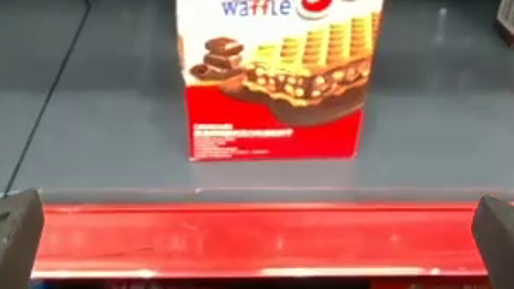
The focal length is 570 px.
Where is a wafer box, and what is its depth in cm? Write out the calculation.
Pixel: (282, 30)
Endpoints: (177, 39), (377, 39)
Span in the image = 377 - 177 = 200 px
True span ≈ 10.2 cm
Depth = focal length · true span / span in the image = 570 · 10.2 / 200 = 29.1 cm
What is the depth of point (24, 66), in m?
0.42
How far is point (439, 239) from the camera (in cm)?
31.8
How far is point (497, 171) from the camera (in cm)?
32.6
